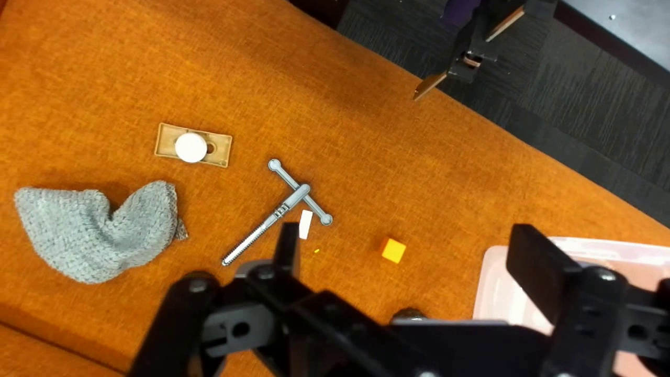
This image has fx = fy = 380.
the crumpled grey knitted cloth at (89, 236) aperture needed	108 millimeters
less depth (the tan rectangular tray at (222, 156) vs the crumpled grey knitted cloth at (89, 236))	The crumpled grey knitted cloth
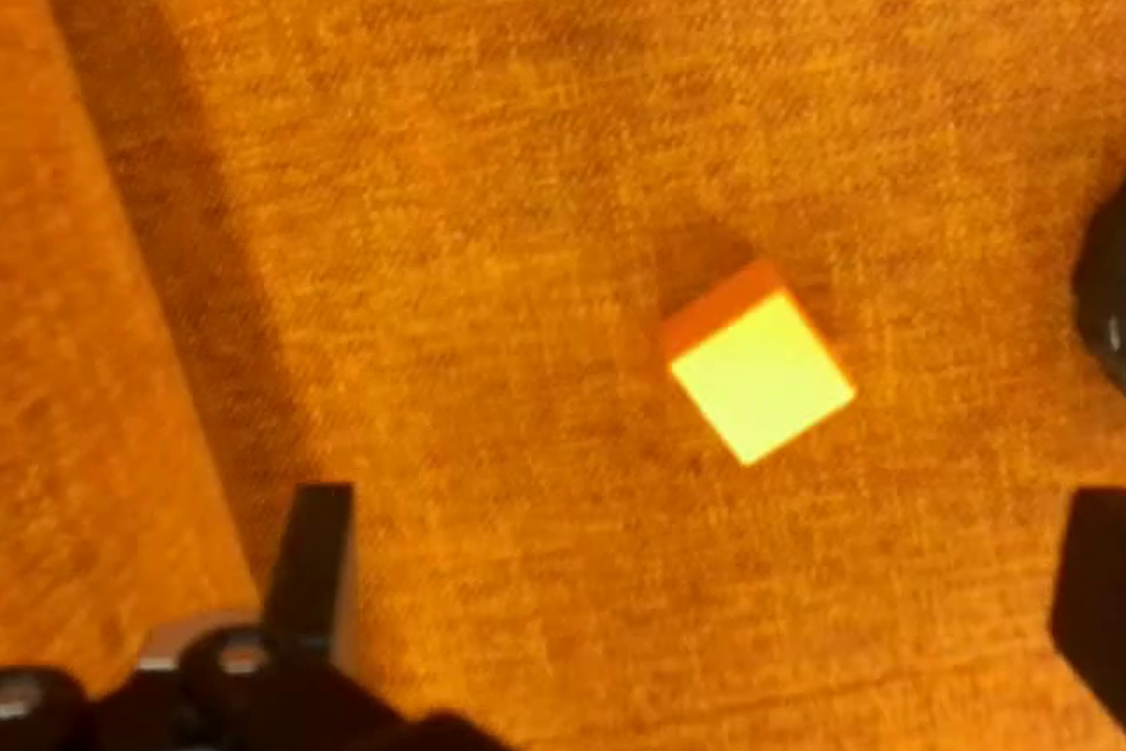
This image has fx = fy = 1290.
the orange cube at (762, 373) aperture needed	26 millimeters
